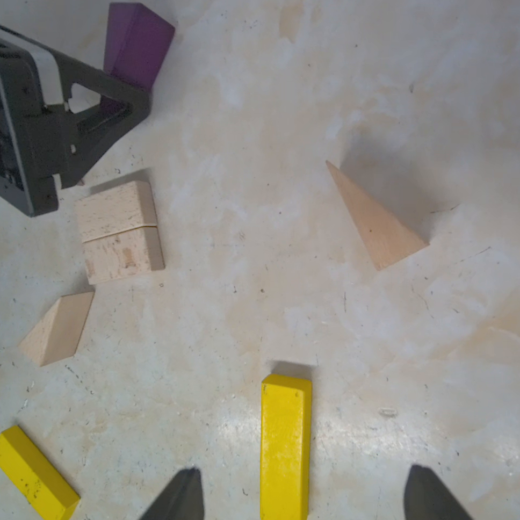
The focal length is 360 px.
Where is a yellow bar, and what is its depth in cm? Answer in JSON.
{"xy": [285, 454], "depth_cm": 22.5}
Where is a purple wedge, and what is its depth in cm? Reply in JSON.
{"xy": [138, 49], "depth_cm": 22.7}
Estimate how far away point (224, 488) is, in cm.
26.4
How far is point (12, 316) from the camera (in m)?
0.326
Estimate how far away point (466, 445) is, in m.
0.202
